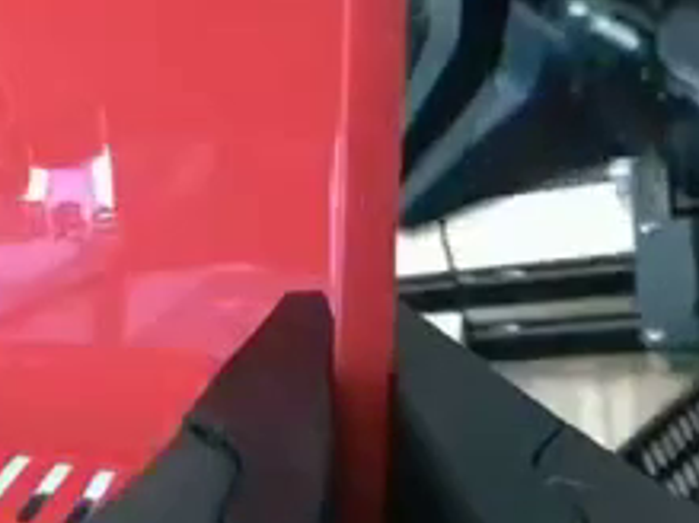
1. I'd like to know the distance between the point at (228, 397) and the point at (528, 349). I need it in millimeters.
Around 605 mm, point to point.
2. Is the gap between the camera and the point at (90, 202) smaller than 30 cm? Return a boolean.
True
